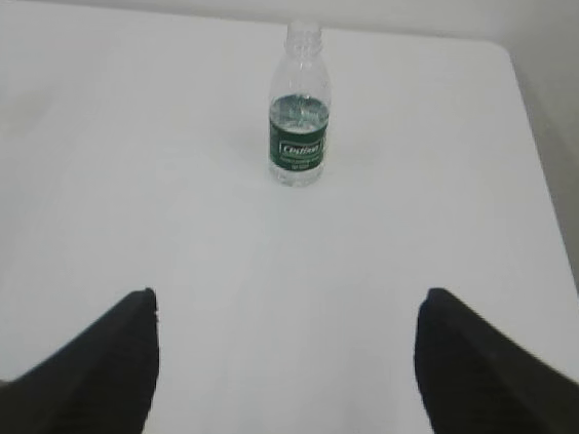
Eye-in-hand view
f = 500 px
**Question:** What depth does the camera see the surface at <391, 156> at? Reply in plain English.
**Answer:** I'd say 57.4 cm.

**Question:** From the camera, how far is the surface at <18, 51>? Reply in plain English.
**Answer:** Looks like 67.7 cm.

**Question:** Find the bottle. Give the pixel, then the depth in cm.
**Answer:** <298, 120>, 46.8 cm

